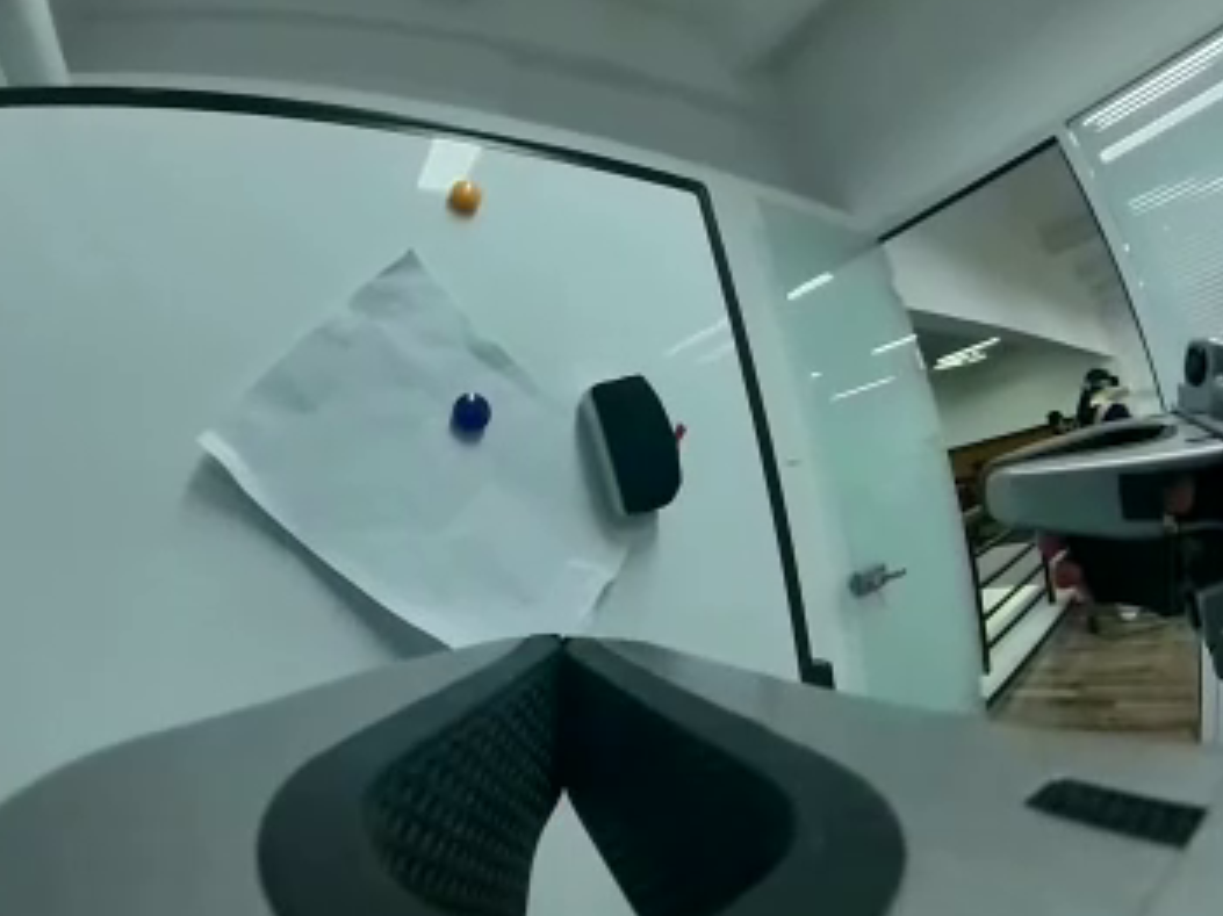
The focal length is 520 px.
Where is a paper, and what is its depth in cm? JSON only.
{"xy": [374, 468], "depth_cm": 35.9}
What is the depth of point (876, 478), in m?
1.767
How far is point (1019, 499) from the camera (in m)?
0.174
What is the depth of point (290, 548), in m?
0.318
